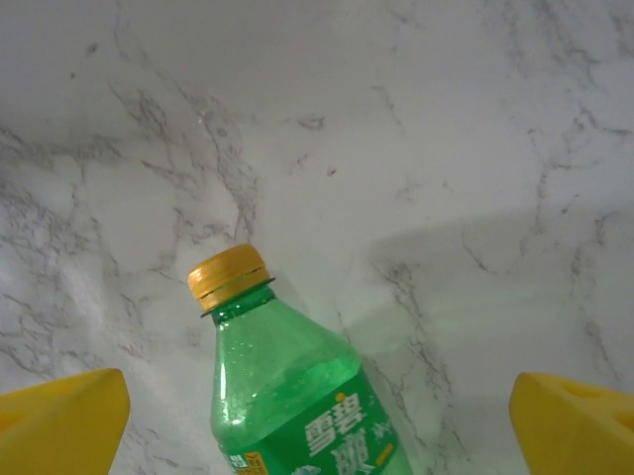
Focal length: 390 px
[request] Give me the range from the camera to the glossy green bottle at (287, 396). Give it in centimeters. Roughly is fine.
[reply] 13
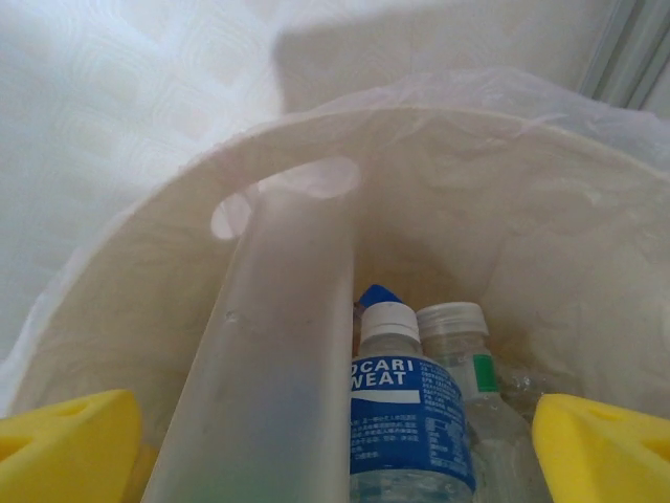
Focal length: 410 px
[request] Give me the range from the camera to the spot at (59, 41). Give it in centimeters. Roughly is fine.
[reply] 22
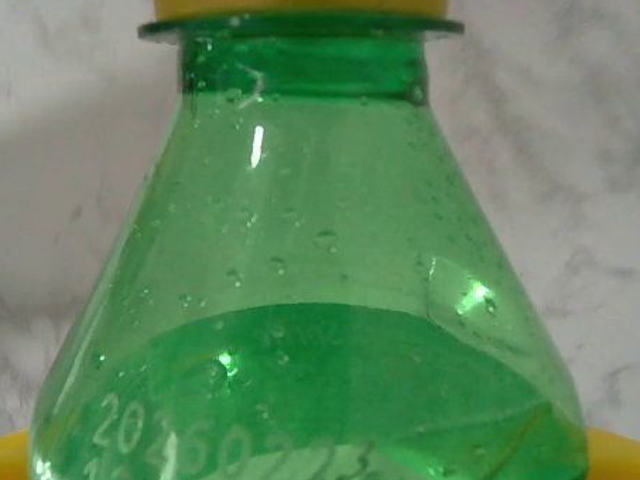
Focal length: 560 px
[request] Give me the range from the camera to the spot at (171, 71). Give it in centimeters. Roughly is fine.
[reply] 31
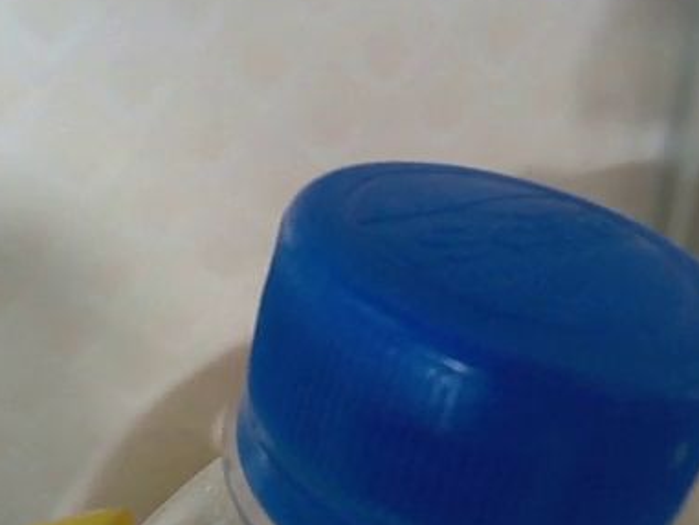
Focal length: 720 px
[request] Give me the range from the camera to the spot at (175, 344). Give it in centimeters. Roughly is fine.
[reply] 43
